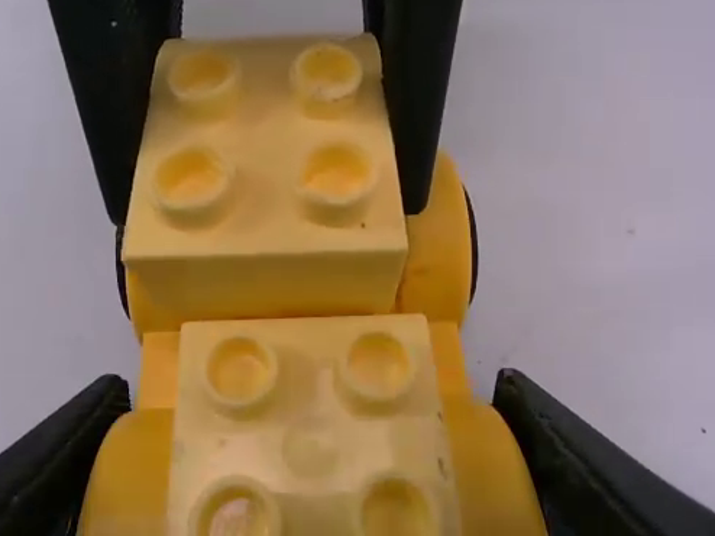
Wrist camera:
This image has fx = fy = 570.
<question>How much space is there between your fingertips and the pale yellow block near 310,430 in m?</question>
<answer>0.031 m</answer>
